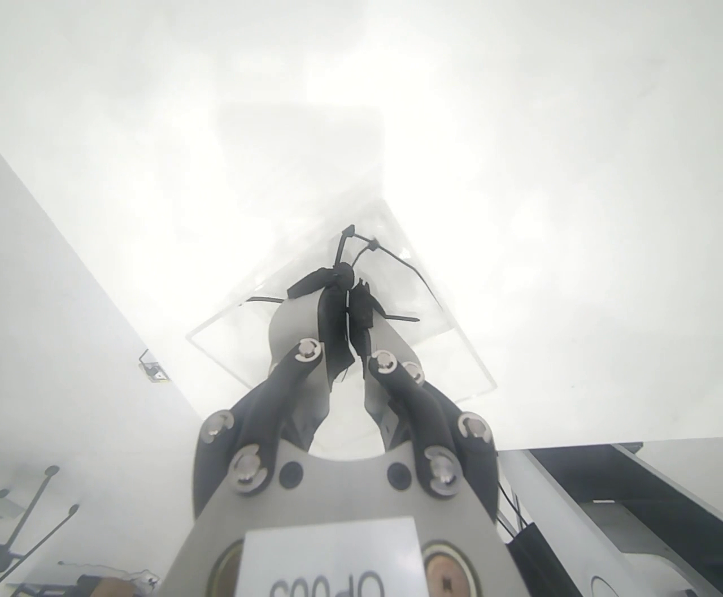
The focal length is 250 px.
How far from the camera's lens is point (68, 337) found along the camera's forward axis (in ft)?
3.553

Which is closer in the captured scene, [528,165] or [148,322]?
[528,165]

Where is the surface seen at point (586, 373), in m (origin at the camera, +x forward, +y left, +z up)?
(0.155, -0.147, -0.048)

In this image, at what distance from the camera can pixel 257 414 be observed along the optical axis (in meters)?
0.075

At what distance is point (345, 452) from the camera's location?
0.681 ft

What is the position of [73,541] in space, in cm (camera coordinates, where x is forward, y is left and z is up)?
(228.6, 249.6, -222.2)

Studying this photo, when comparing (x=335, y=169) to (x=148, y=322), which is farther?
(x=148, y=322)

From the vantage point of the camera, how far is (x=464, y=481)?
6.0 cm

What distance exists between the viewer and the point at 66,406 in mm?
1322

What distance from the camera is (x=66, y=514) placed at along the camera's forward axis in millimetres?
1999

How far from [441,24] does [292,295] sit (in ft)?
0.385

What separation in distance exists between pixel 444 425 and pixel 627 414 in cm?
19.4

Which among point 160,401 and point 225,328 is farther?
point 160,401

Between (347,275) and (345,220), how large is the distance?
26mm

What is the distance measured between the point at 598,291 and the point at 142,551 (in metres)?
3.851

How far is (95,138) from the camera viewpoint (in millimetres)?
106

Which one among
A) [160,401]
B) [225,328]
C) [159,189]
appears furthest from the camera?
[160,401]

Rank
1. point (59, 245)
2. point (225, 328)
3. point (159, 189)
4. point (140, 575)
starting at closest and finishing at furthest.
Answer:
1. point (159, 189)
2. point (225, 328)
3. point (59, 245)
4. point (140, 575)

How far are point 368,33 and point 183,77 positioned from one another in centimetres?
7.0

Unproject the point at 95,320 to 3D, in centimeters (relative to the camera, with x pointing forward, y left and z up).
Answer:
(103.2, 103.5, -9.7)

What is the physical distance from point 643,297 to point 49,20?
0.278 meters

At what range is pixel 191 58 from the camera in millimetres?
92

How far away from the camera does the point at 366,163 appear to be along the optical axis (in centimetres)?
10.6
